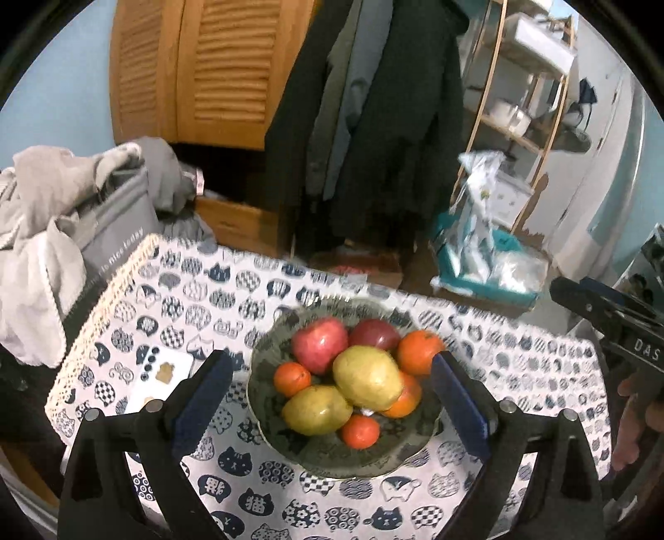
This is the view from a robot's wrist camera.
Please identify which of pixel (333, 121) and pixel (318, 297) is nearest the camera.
pixel (318, 297)
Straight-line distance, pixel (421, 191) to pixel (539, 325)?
107.5 centimetres
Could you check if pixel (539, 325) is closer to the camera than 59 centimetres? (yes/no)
no
